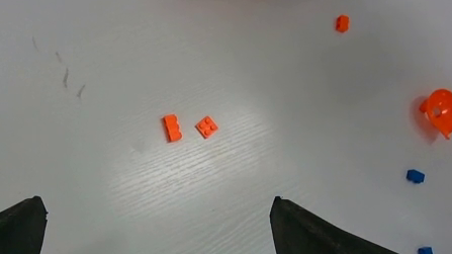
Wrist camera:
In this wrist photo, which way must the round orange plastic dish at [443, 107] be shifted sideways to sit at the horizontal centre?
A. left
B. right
A. left
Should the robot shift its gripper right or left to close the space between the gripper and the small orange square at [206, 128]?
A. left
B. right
B. right
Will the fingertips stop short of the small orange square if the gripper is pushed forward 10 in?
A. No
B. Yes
A. No
